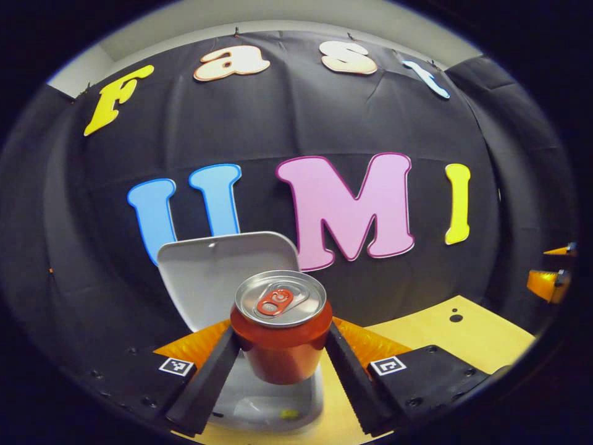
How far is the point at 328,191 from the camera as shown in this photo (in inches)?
18.03

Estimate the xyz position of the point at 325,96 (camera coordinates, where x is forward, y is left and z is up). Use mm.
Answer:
(436, -87, 392)

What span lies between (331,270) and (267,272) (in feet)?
1.317

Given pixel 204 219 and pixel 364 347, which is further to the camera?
pixel 204 219

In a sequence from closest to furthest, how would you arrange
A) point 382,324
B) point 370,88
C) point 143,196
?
1. point 143,196
2. point 370,88
3. point 382,324

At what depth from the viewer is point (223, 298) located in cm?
22.2

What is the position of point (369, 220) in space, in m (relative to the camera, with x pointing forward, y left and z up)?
(0.481, -0.186, 0.005)

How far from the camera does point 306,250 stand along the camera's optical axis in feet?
1.550

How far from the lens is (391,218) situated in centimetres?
48.8

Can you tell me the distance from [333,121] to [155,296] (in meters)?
0.778

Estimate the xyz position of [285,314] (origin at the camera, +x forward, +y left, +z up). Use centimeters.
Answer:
(9.7, 0.5, -5.7)

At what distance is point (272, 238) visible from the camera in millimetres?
211

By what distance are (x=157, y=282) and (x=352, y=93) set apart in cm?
85.6

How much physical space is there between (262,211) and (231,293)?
26.4 cm

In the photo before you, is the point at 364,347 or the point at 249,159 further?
the point at 249,159

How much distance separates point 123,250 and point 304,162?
0.588m

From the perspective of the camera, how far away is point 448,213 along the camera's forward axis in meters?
0.517

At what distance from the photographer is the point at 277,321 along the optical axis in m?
0.093

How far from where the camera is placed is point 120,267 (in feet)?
1.391

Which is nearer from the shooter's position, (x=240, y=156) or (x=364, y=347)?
(x=364, y=347)

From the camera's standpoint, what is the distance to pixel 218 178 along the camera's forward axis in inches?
16.57

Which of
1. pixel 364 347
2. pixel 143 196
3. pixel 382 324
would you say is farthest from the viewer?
pixel 382 324

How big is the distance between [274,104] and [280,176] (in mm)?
226
